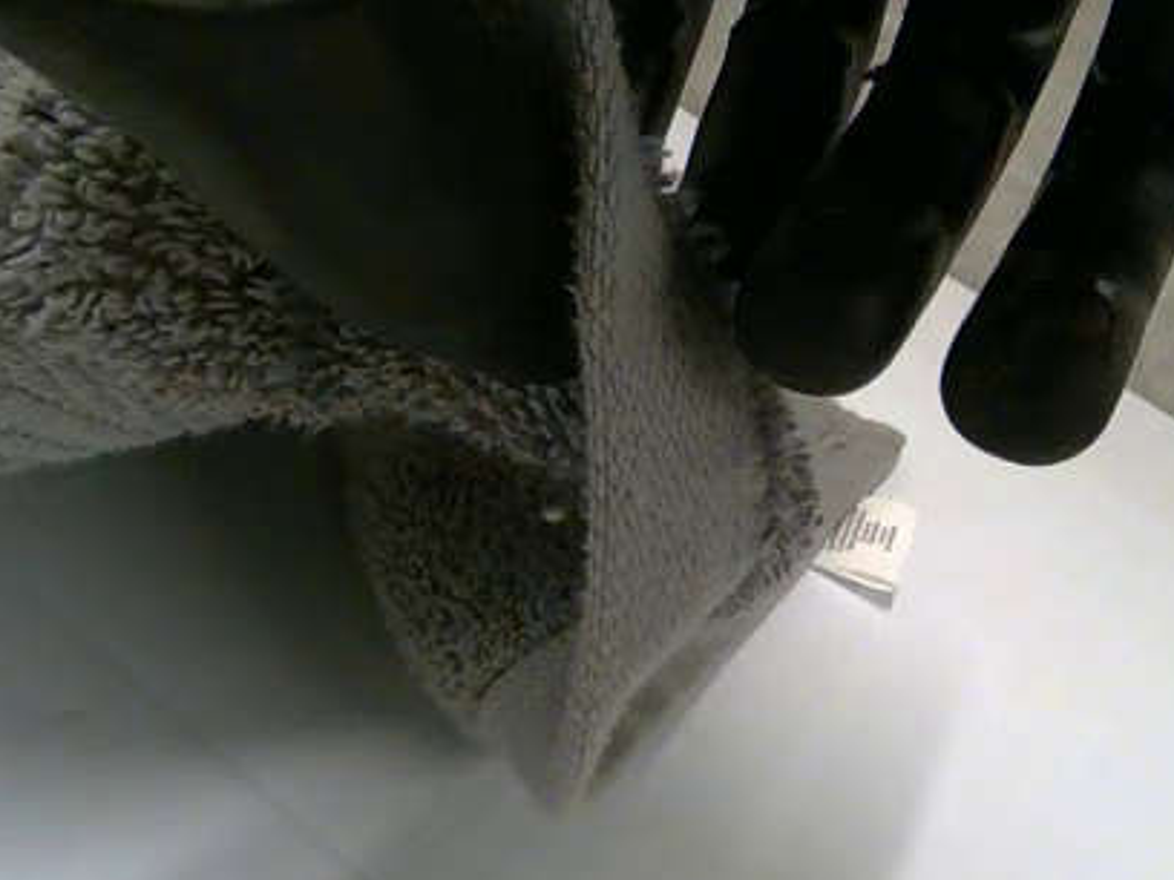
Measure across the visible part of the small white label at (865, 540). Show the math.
True size ~ 2.1 cm
Opposite edges: (838, 526), (905, 560)
Size in the image = sqrt((905 - 838)**2 + (560 - 526)**2) = 75 px
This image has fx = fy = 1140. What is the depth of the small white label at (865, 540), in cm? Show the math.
Distance = focal length * true size / size in the image = 1140 * 2.1 / 75 = 31.9 cm
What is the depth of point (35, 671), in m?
0.166
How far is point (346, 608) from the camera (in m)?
0.206
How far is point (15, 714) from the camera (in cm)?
16.0
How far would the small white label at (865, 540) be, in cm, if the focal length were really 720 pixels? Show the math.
Distance = focal length * true size / size in the image = 720 * 2.1 / 75 = 20.2 cm
